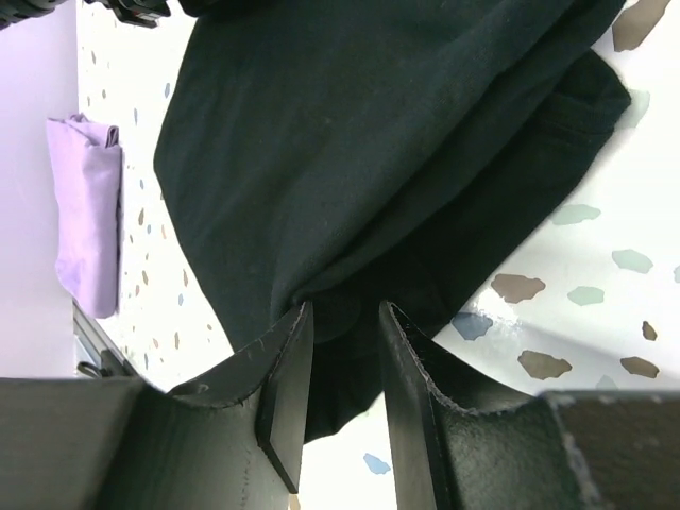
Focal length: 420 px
Operator: how far between the spot at <75, 171> and the spot at <71, 227>
I need it in millimeters.
Robot: Straight line: 97 mm.
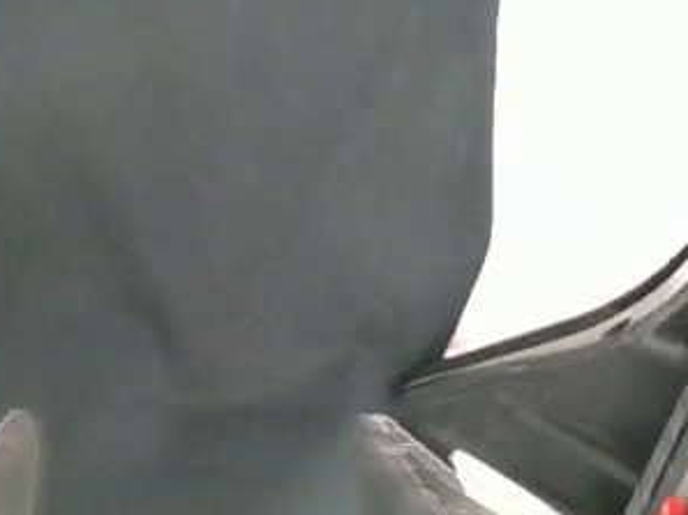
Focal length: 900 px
Operator: how far between the spot at <485, 79> and the spot at <356, 98>
I need it in millimeters.
Robot: Straight line: 69 mm.
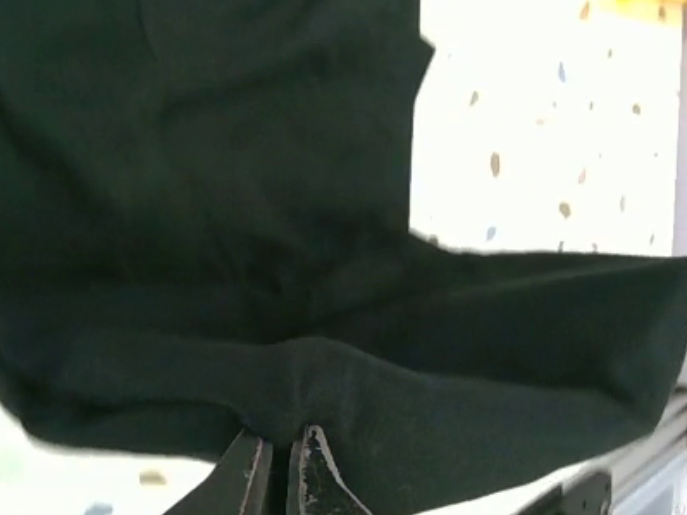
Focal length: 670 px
Operator: how far between the spot at <396, 11> and the spot at <322, 495>
I need it in millimeters.
Robot: Straight line: 329 mm.
